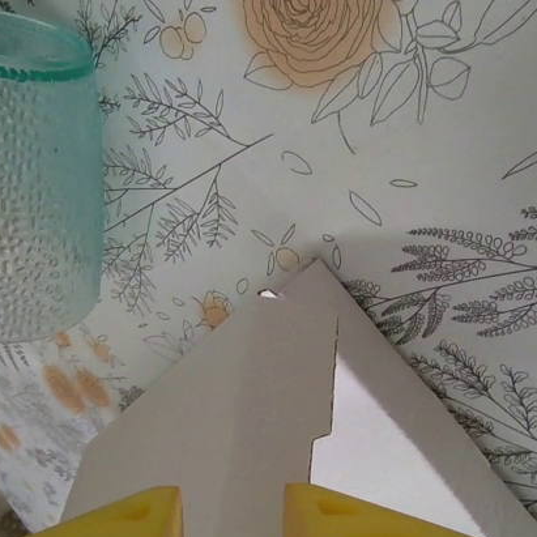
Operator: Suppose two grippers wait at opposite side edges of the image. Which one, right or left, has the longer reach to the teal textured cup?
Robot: right
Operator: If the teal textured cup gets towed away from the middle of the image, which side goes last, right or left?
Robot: right
